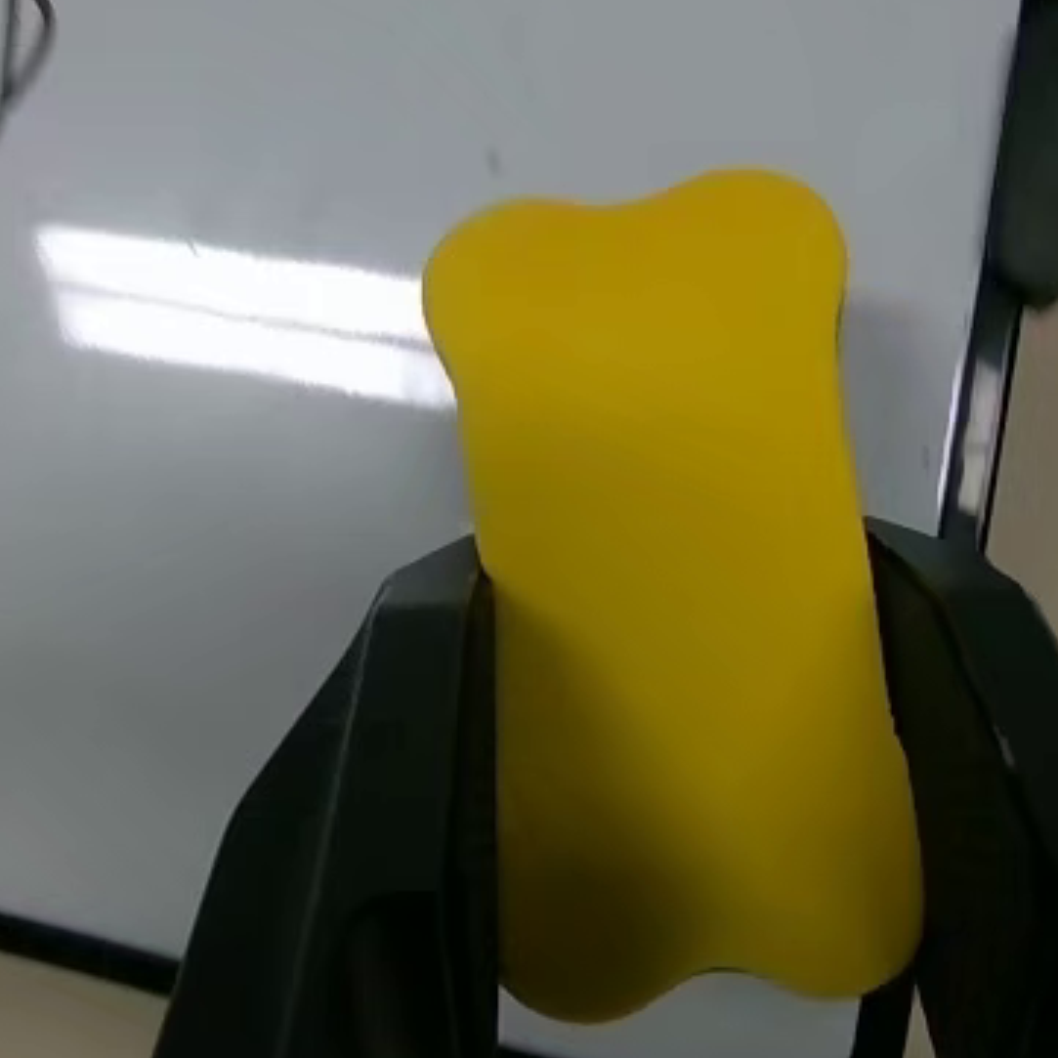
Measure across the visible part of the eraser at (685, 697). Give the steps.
True size ≈ 6.2 cm
Edge pixels: (627, 200), (717, 971)
Apparent size = √((717 − 627)² + (971 − 200)²) = 776 px
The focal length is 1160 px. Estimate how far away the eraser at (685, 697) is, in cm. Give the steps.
Depth = focal length × true size / apparent size = 1160 × 6.2 / 776 = 9.3 cm
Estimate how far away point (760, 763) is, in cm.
8.3
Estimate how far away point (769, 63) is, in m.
0.138
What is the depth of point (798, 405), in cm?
9.1
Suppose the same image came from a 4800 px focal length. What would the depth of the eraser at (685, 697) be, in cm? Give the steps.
Depth = focal length × true size / apparent size = 4800 × 6.2 / 776 = 38.4 cm
